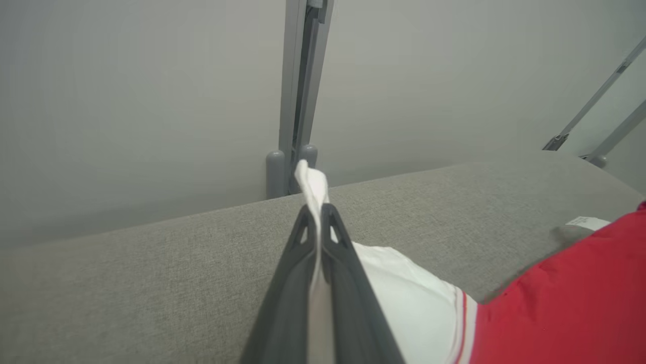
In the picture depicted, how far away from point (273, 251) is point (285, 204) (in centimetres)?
6.1

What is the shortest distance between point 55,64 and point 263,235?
0.28 m

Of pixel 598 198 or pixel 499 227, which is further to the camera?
pixel 598 198

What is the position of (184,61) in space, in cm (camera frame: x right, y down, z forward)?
(-16.4, -15.3, 28.3)

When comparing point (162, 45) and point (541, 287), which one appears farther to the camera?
point (162, 45)

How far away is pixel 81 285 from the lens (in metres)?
0.16

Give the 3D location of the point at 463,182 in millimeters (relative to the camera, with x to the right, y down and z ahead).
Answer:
(197, -13, 346)

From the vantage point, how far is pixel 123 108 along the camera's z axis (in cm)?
28.9

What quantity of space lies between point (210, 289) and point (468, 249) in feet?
0.78

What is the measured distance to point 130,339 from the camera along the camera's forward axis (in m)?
0.14

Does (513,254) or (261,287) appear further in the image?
(513,254)

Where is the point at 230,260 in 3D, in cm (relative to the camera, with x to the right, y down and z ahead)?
(-7.3, 5.4, 19.3)

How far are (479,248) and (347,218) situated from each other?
0.14m

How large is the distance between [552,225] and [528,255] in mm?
96

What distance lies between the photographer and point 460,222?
0.901 ft

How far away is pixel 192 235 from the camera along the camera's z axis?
205mm

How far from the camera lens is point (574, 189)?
0.40m

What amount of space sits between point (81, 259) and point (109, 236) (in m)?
0.02

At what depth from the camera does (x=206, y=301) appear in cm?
16.6

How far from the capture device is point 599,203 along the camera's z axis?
1.223 feet

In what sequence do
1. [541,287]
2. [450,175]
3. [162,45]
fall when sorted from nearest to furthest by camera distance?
[541,287], [162,45], [450,175]

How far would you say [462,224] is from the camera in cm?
27.2

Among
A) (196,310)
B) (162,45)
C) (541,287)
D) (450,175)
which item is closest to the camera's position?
(196,310)
